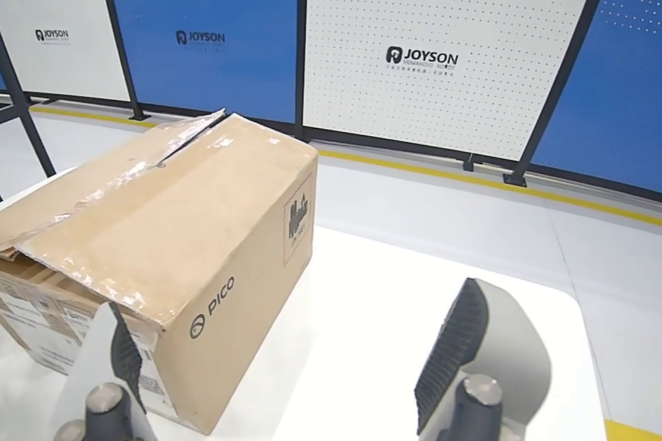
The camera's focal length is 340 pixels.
The box at pixel (190, 223) — depth?

The z-distance from the camera to the box at pixel (190, 223) is 287 millimeters.

Compared to 160 millimeters, is the box at pixel (190, 223) wider?

yes

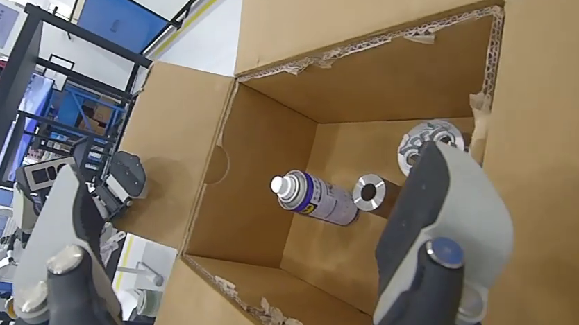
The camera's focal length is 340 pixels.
The small metal cylinder at pixel (374, 195) — depth?

The z-distance from the camera to the small metal cylinder at pixel (374, 195) is 341 millimeters.

Compared to 20 millimeters, is the spray can at pixel (300, 192) wider?

yes

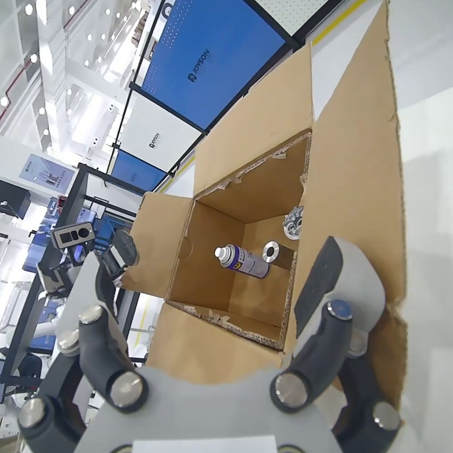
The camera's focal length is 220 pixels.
The small metal cylinder at pixel (275, 254) — depth?

The z-distance from the camera to the small metal cylinder at pixel (275, 254) is 367 millimeters.

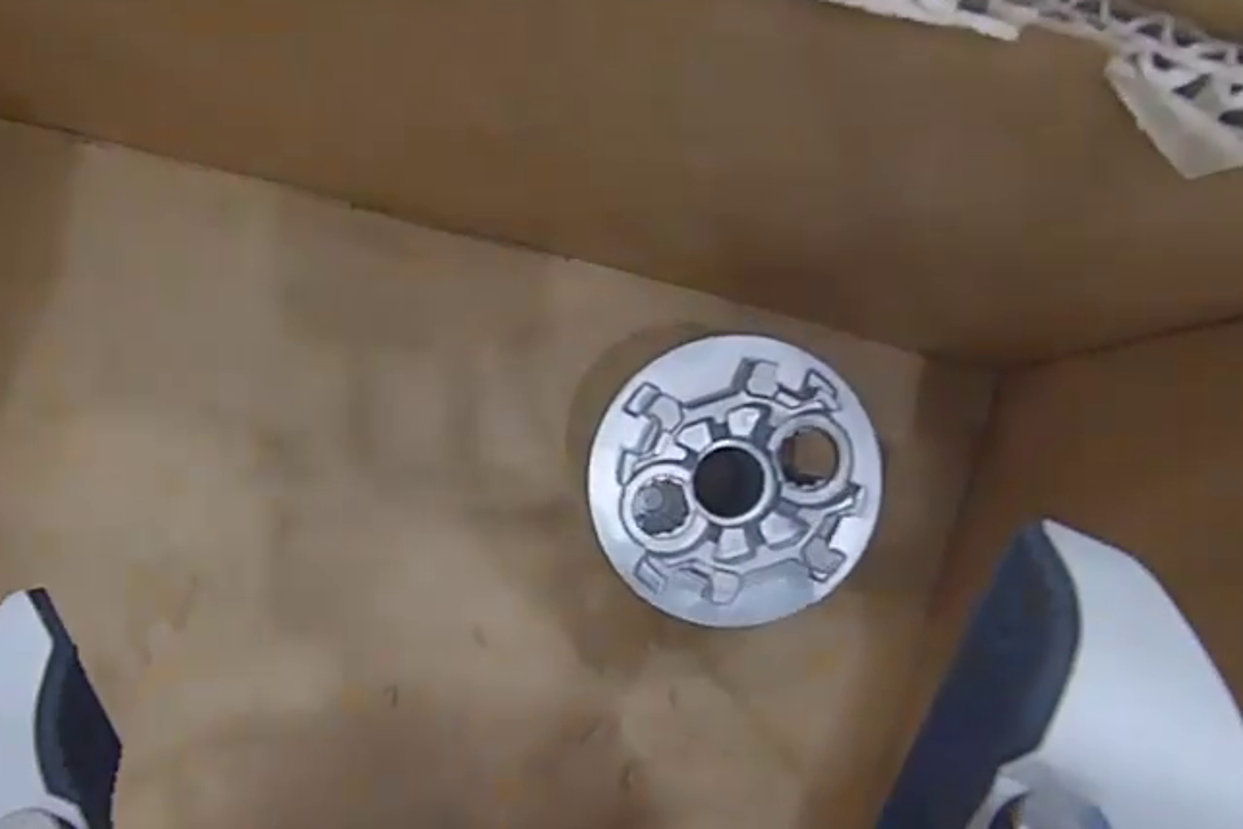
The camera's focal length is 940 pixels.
The box — depth?

The z-distance from the camera to the box is 236 millimeters.

